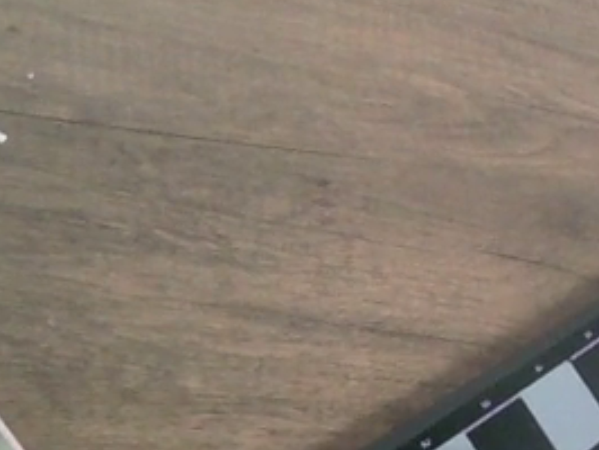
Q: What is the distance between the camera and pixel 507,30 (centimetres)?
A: 45.4 cm.
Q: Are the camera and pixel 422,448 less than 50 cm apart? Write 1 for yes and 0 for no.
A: 1
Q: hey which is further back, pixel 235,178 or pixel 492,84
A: Pixel 492,84.
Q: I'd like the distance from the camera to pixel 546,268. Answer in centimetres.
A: 38.1 cm.
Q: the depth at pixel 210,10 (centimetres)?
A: 38.1 cm.
